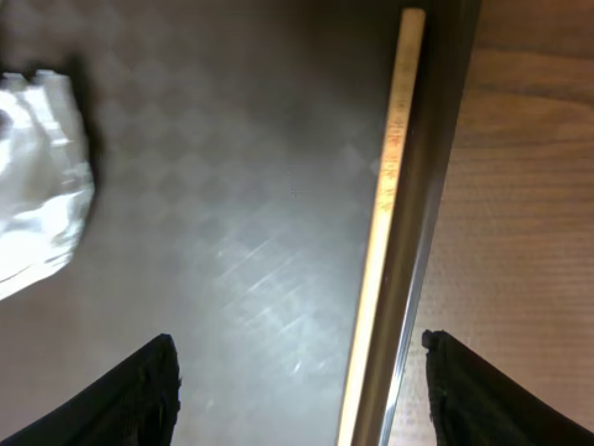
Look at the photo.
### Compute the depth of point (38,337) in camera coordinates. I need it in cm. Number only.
19.7

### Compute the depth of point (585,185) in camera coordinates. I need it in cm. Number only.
15.5

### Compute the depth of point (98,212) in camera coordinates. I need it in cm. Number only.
17.4

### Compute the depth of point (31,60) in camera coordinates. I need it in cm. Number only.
15.7

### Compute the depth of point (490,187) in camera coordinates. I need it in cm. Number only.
16.0

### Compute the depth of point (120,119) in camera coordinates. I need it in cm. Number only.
16.1

